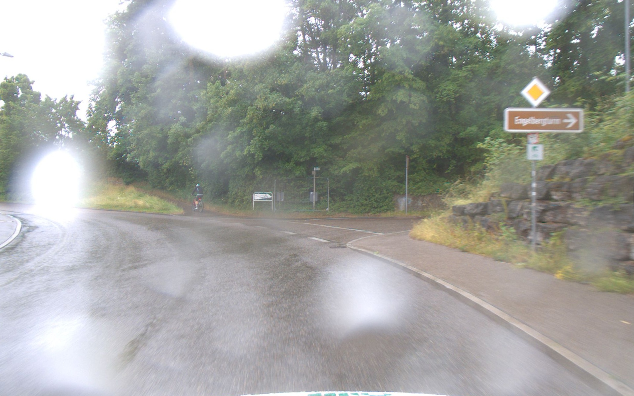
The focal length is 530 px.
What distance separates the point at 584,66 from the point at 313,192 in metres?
15.1

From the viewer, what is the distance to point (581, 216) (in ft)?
32.4

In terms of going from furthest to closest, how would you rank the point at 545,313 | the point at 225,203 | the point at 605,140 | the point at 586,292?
the point at 225,203 → the point at 605,140 → the point at 586,292 → the point at 545,313

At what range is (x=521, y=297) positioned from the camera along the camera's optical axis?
7.41 meters

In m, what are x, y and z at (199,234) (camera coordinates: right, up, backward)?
(-4.18, -1.30, -18.26)

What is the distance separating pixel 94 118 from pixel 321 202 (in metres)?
37.7

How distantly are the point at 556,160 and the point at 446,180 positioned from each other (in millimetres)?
19023

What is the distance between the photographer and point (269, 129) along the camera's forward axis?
29.3m

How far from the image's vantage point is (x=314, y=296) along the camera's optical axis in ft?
26.2

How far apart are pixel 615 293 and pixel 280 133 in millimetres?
24031

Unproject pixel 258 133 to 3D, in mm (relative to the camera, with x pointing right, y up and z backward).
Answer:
(-3573, 3261, -29948)

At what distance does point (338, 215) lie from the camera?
2967 centimetres

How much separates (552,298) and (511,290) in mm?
718

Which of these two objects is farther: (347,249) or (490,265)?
(347,249)

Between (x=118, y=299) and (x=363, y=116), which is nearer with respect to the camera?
(x=118, y=299)

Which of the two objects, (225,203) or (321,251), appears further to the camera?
(225,203)

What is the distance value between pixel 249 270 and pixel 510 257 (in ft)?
17.7

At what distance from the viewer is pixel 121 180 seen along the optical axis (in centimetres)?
5311

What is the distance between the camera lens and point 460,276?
9.52m

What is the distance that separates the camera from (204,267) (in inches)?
429

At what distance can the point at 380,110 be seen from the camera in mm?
27658

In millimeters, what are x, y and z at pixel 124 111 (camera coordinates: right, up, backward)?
(-16351, 6616, -44211)

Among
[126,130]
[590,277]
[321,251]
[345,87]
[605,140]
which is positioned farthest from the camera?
[126,130]
